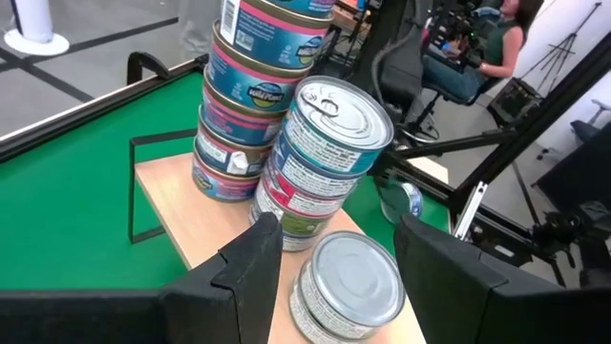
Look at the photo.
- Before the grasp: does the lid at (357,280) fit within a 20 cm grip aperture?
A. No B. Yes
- B. Yes
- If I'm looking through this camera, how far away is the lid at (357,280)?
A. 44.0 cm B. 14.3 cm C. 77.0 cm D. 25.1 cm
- D. 25.1 cm
